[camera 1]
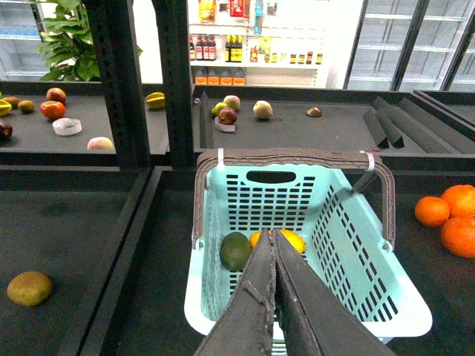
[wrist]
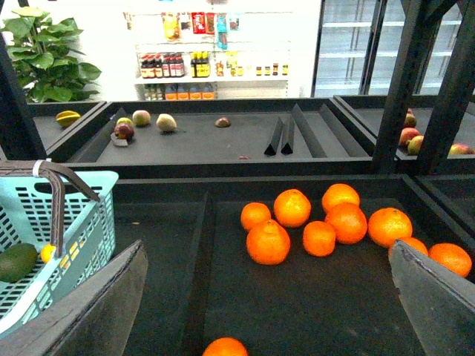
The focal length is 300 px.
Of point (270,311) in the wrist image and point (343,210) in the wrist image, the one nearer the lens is point (270,311) in the wrist image.
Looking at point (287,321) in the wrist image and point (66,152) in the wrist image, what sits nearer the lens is point (287,321) in the wrist image.
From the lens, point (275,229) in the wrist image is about 64.1cm away.
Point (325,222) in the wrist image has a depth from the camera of 67.7cm.
